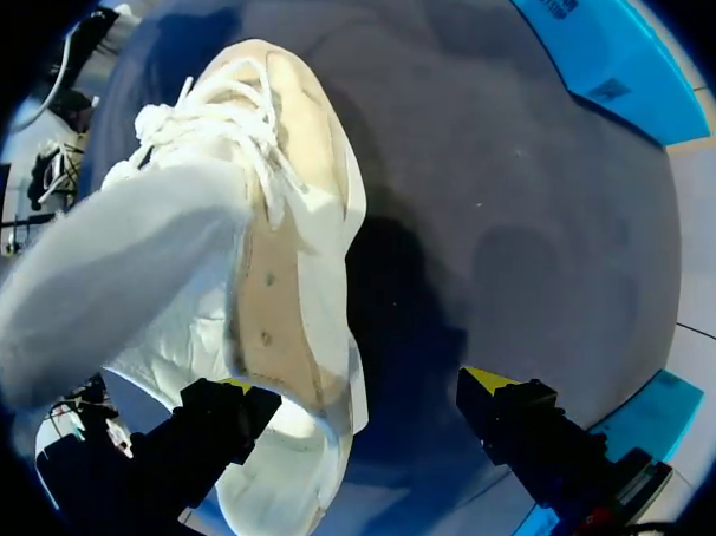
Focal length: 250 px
Prompt: Find the distance between the surface at (201, 400) and the camera.
Response: 6.4 cm

Prompt: What is the direct line distance between the surface at (499, 117) and the surface at (351, 105)?
Response: 11.5 cm

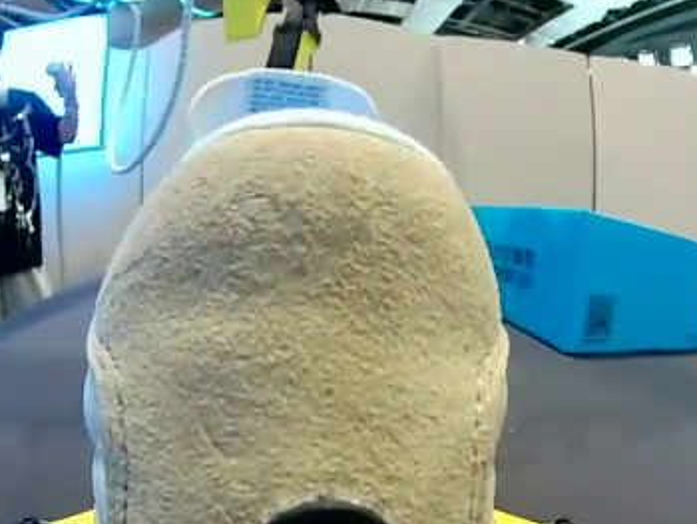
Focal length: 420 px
Prompt: Find the distance between the surface at (152, 94) and the camera.
Response: 179.1 cm

Prompt: What is the direct line distance between the surface at (98, 240) and the surface at (291, 240)?
Response: 195.3 cm

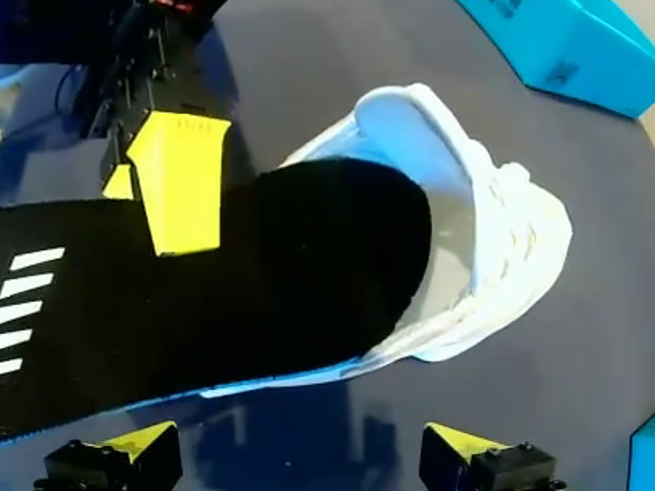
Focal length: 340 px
Prompt: Find the distance between the surface at (145, 45) and the camera.
Response: 8.9 cm

Prompt: What is the direct line distance between the surface at (344, 466) and the surface at (151, 453)?
Response: 15.3 cm

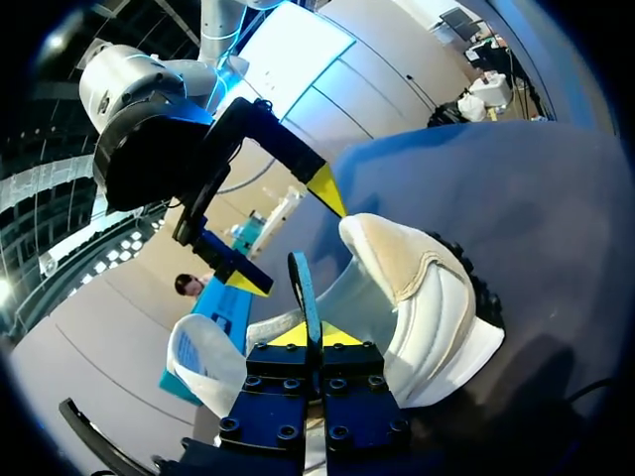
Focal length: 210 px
Prompt: Find the distance between the surface at (193, 248) and the camera.
Response: 15.8 cm

Prompt: What is the direct line distance between the surface at (291, 416) and the surface at (394, 214)?
Response: 28.7 cm

